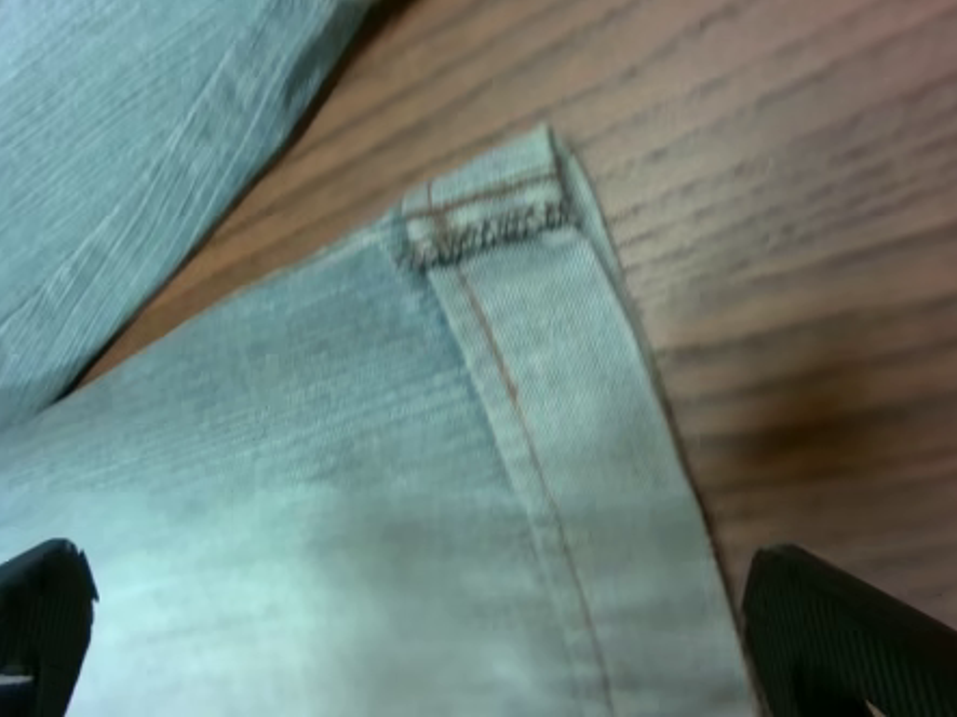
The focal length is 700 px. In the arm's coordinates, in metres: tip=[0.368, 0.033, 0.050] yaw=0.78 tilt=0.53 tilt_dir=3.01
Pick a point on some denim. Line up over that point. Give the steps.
Denim: at (364, 486)
Going straight down, the gripper lands at: (513, 482)
Offset right in the picture ≈ -0.036 m
Offset up in the picture ≈ -0.005 m
Picture right, in the arm's axes = (cos(yaw), sin(yaw)) = (cos(0.78), sin(0.78)) = (0.711, 0.703)
Picture up, in the arm's axes = (-sin(yaw), cos(yaw)) = (-0.703, 0.711)
Move = offset right × picture right + offset up × picture up = -0.036 × (0.711, 0.703) + (-0.005) × (-0.703, 0.711) = (-0.022, -0.029) m
Goal = tip + move = (0.368, 0.033) + (-0.022, -0.029) = (0.346, 0.004) m
Distance to move = √((-0.022)² + (-0.029)²) = 0.036 m
Already lined up (within 0.02 m)? 0.036 ≥ 0.02, so no
